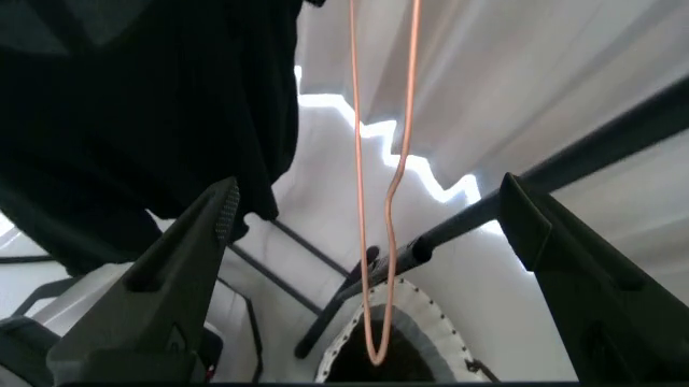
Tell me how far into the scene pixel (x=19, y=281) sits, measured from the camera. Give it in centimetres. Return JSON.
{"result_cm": 97}
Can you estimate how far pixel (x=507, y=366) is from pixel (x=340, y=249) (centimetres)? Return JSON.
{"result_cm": 69}
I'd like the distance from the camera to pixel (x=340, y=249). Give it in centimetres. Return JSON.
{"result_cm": 119}
